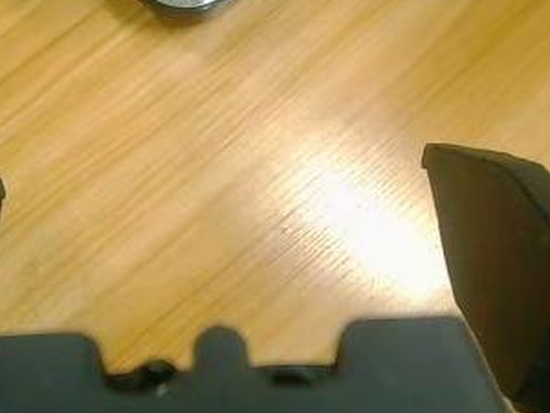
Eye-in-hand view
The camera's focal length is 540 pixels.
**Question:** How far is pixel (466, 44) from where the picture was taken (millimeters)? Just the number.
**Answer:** 325

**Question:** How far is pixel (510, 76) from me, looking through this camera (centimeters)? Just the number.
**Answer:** 33.0

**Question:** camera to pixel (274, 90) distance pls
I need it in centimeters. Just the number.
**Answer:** 29.0

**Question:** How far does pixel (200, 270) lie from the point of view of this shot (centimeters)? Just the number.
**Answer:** 26.7

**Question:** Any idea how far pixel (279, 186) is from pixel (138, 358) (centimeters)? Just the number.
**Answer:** 11.2

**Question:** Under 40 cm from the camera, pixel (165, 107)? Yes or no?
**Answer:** yes

